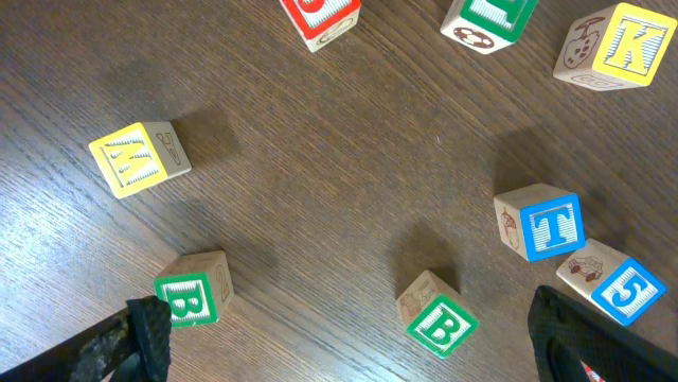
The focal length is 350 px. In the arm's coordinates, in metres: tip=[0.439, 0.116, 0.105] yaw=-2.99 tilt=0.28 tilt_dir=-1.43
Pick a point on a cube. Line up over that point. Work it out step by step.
Cube: pixel (140, 155)
Going straight down, the gripper lands at: (336, 215)
Gap right in the picture ≈ -0.098 m
Gap up in the picture ≈ 0.036 m
Picture right, in the arm's axes = (cos(yaw), sin(yaw)) = (cos(-2.99), sin(-2.99)) = (-0.989, -0.151)
Picture up, in the arm's axes = (-sin(yaw), cos(yaw)) = (0.151, -0.989)
Move = gap right × picture right + gap up × picture up = -0.098 × (-0.989, -0.151) + 0.036 × (0.151, -0.989) = (0.102, -0.021) m
New position = tip + move = (0.439, 0.116) + (0.102, -0.021) = (0.541, 0.095) m
Length of the move = √(0.102² + (-0.021)²) = 0.104 m
Lined up to begin with (within 0.02 m)? 0.104 ≥ 0.02, so no
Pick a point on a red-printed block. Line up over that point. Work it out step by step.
Red-printed block: pixel (323, 17)
Going straight down, the gripper lands at: (336, 215)
Gap right in the picture ≈ -0.007 m
Gap up in the picture ≈ 0.099 m
Picture right, in the arm's axes = (cos(yaw), sin(yaw)) = (cos(-2.99), sin(-2.99)) = (-0.989, -0.151)
Picture up, in the arm's axes = (-sin(yaw), cos(yaw)) = (0.151, -0.989)
Move = gap right × picture right + gap up × picture up = -0.007 × (-0.989, -0.151) + 0.099 × (0.151, -0.989) = (0.022, -0.097) m
New position = tip + move = (0.439, 0.116) + (0.022, -0.097) = (0.461, 0.019) m
Length of the move = √(0.022² + (-0.097)²) = 0.099 m
Lined up to begin with (within 0.02 m)? 0.099 ≥ 0.02, so no
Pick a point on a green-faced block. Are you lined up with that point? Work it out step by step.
Green-faced block: pixel (439, 322)
Going straight down, the gripper lands at: (336, 215)
Gap right in the picture ≈ 0.056 m
Gap up in the picture ≈ -0.052 m
Picture right, in the arm's axes = (cos(yaw), sin(yaw)) = (cos(-2.99), sin(-2.99)) = (-0.989, -0.151)
Picture up, in the arm's axes = (-sin(yaw), cos(yaw)) = (0.151, -0.989)
Move = gap right × picture right + gap up × picture up = 0.056 × (-0.989, -0.151) + (-0.052) × (0.151, -0.989) = (-0.063, 0.043) m
New position = tip + move = (0.439, 0.116) + (-0.063, 0.043) = (0.376, 0.159) m
Length of the move = √((-0.063)² + 0.043²) = 0.076 m
Lined up (within 0.02 m)? 0.076 ≥ 0.02, so no
